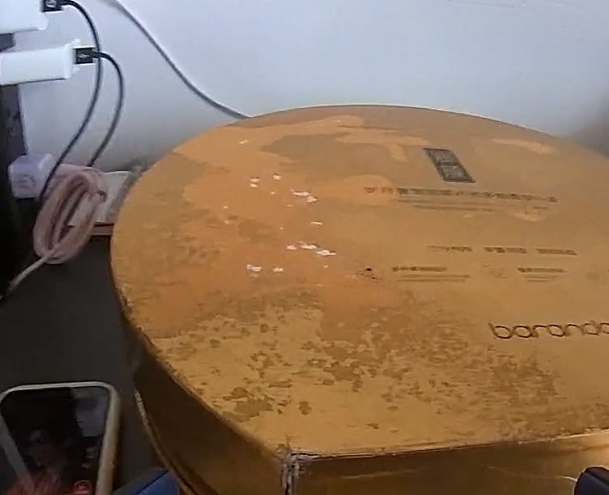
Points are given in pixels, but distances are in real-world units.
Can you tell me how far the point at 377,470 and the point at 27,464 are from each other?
20.7cm

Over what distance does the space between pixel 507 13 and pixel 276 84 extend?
247mm

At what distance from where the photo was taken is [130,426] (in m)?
0.326

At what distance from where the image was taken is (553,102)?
24.59 inches

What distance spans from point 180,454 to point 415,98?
483 mm

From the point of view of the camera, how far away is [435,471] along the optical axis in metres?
0.183

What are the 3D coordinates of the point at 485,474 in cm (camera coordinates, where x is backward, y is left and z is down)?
(-18.7, -6.0, 7.5)

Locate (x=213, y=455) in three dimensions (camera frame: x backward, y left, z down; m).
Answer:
(-0.204, 0.033, 0.072)

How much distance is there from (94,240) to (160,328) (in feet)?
1.036

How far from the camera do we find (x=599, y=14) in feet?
1.887

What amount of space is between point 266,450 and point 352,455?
2.6cm

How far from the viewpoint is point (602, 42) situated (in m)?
0.590

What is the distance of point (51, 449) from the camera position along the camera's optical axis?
29.7 cm

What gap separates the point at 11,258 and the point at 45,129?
0.148 metres

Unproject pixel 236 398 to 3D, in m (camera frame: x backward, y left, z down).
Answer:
(-0.194, 0.022, 0.048)

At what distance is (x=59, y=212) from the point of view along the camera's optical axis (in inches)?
20.27

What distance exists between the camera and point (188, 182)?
0.306 metres

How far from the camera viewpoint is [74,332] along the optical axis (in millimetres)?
399
